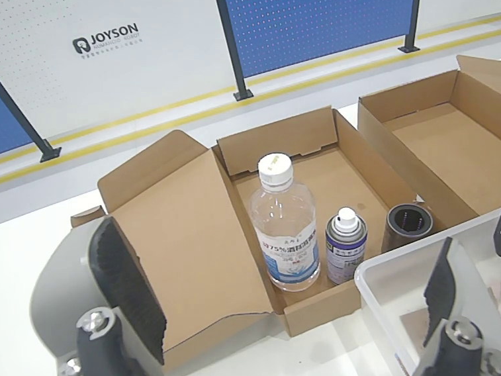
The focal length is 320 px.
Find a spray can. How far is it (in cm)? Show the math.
Pixel: (346, 234)
Edges: (326, 245), (365, 245)
Size in pixels = 365 - 326 = 39 px
Actual size ~ 4.1 cm
Distance = focal length * actual size / size in pixels = 320 * 4.1 / 39 = 33.6 cm
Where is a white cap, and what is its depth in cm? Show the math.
Pixel: (276, 168)
Edges: (273, 153), (278, 188)
Size in pixels = sqrt((278 - 273)**2 + (188 - 153)**2) = 35 px
Actual size ~ 3.2 cm
Distance = focal length * actual size / size in pixels = 320 * 3.2 / 35 = 29.3 cm
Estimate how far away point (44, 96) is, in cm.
201.7
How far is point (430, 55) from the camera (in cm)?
241.3
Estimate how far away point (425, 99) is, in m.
0.600
